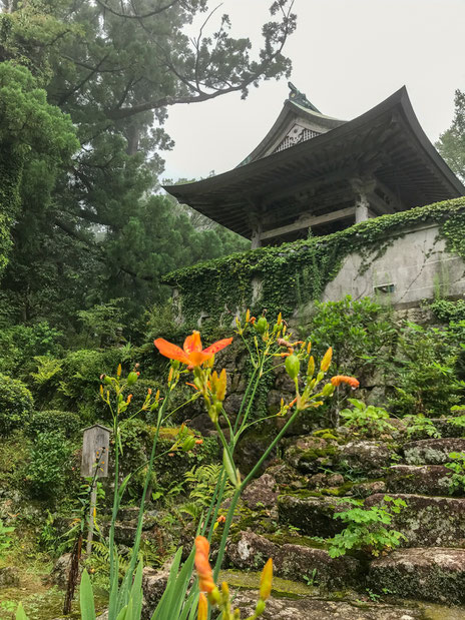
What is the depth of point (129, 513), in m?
6.266
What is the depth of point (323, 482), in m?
4.305
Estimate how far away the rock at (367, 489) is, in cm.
375.5
